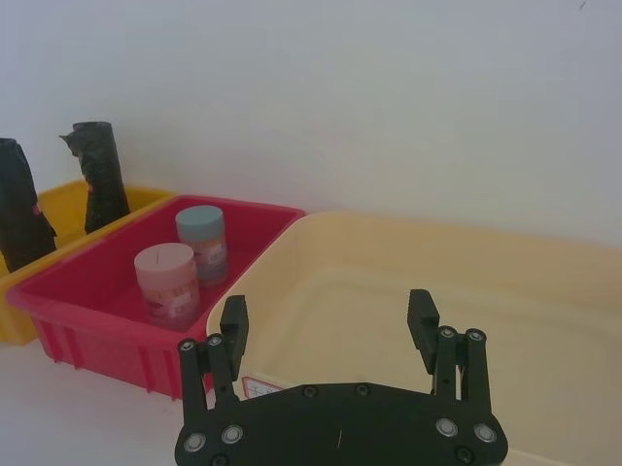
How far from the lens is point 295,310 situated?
1.275ft

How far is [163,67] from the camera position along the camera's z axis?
1.465ft

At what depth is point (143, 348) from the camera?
26.9cm

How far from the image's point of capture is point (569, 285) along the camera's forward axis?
1.228 feet

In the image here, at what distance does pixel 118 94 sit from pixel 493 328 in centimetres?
51.5

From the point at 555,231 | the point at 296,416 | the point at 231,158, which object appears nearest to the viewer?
the point at 296,416

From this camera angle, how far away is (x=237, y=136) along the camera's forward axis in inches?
17.86

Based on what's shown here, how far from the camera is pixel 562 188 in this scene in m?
0.36

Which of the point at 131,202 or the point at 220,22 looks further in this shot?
the point at 131,202

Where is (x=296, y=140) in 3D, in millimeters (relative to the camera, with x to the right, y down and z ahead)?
(-18, -105, 431)

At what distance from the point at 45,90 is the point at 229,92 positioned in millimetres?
290

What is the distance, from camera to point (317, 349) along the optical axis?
34.6 centimetres

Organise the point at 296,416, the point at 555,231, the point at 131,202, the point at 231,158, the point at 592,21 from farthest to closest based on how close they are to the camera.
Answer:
1. the point at 131,202
2. the point at 231,158
3. the point at 555,231
4. the point at 592,21
5. the point at 296,416

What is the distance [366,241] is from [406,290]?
6.9 centimetres

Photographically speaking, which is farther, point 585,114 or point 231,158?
point 231,158

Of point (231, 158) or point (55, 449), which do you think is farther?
point (231, 158)

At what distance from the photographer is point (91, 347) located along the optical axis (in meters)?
0.30

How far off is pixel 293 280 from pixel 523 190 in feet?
0.82

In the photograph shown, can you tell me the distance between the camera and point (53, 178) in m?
0.59

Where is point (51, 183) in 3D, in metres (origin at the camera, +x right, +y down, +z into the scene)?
(-0.409, -0.077, 0.594)

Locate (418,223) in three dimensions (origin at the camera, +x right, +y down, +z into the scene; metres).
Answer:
(0.111, -0.010, 0.403)

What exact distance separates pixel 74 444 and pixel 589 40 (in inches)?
19.57

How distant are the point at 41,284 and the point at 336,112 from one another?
319 millimetres
